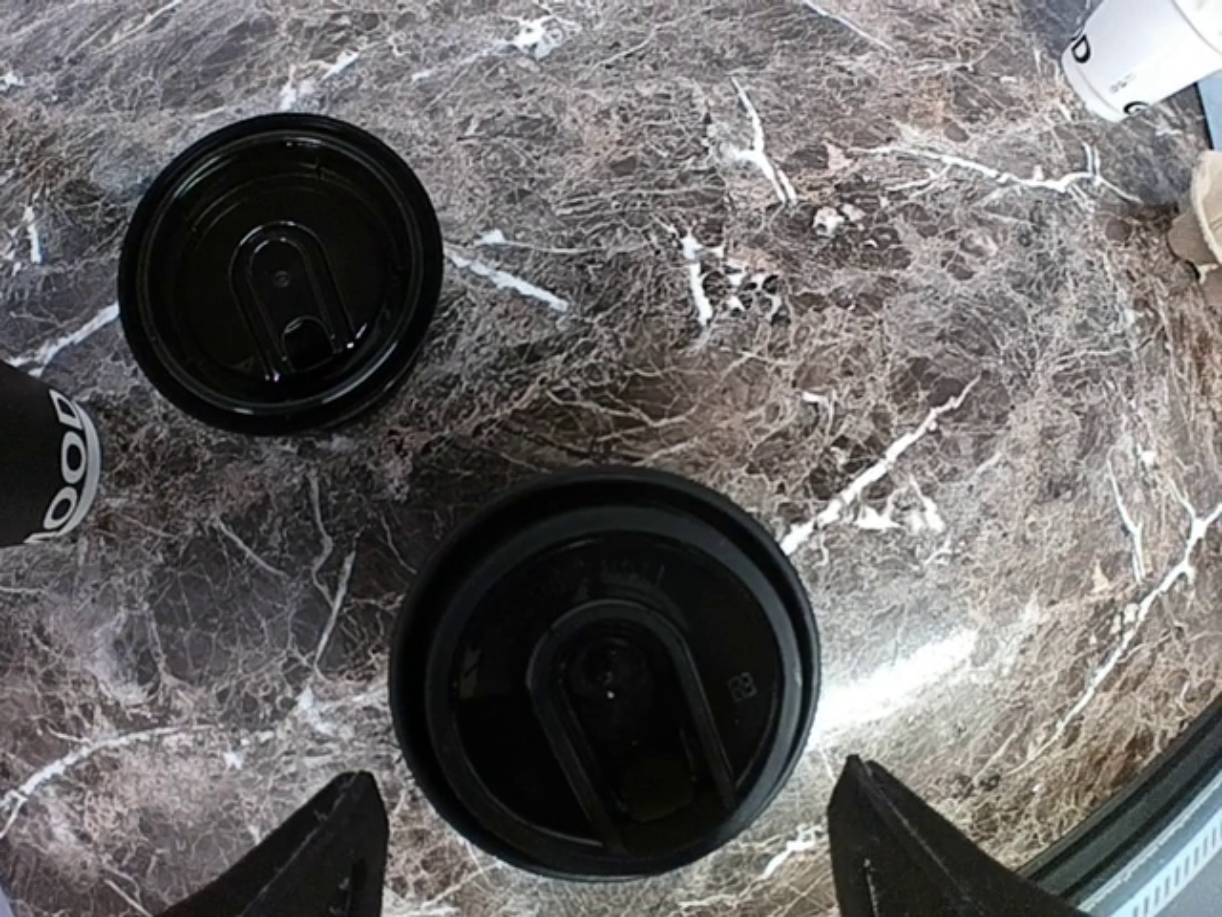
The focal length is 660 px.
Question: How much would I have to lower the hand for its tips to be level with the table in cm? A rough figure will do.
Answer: 14 centimetres

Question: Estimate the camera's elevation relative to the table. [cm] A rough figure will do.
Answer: 24 centimetres

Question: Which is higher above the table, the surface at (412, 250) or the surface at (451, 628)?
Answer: the surface at (451, 628)

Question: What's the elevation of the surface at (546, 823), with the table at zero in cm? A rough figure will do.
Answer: 12 centimetres

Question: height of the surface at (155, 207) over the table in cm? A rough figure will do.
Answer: 10 centimetres

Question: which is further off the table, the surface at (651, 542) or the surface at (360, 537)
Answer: the surface at (651, 542)

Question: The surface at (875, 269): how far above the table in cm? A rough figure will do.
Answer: 0 centimetres

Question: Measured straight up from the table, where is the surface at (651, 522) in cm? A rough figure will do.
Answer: 12 centimetres

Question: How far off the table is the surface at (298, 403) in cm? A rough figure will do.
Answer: 8 centimetres

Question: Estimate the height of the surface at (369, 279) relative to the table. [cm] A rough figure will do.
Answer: 7 centimetres

